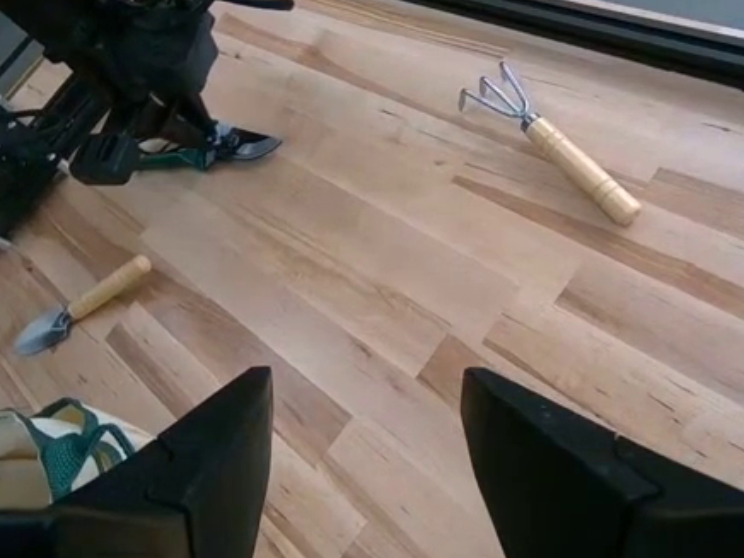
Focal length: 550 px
Q1. how far is the hand from the mini rake located at (550, 135) at the finger tips
(A) 32.1 cm (B) 19.5 cm (C) 52.7 cm
A1. A

